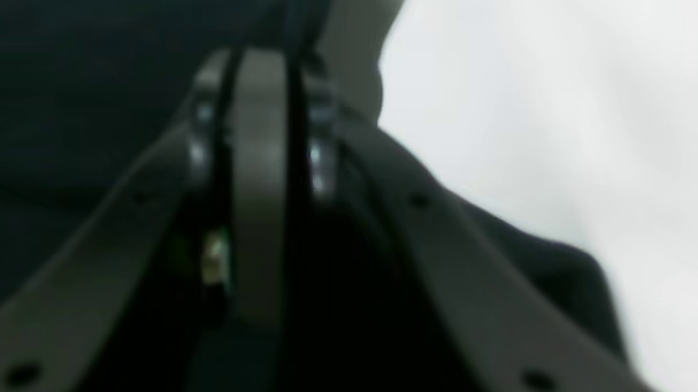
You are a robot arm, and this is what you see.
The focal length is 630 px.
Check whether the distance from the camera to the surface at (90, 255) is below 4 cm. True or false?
False
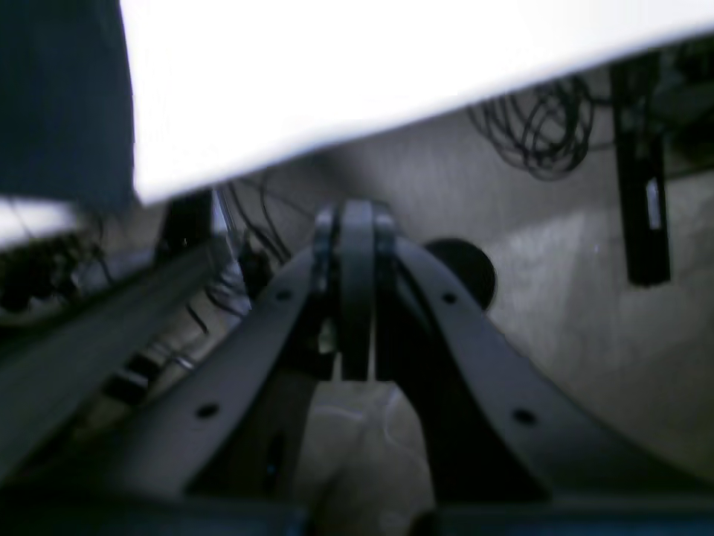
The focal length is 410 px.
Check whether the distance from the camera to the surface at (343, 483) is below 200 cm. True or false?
True
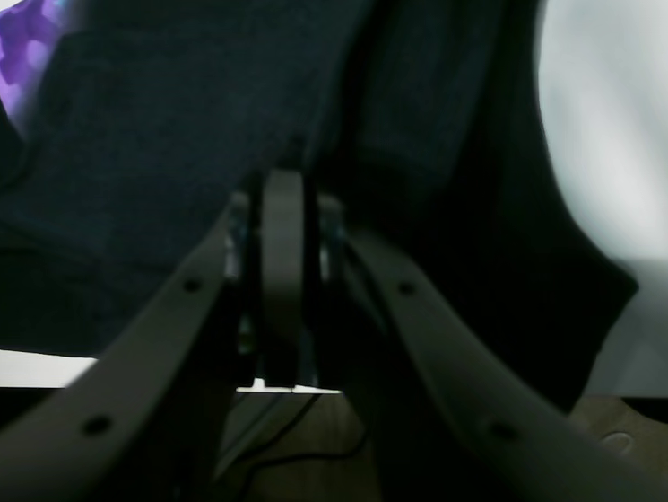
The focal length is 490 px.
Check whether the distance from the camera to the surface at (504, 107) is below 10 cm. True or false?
False
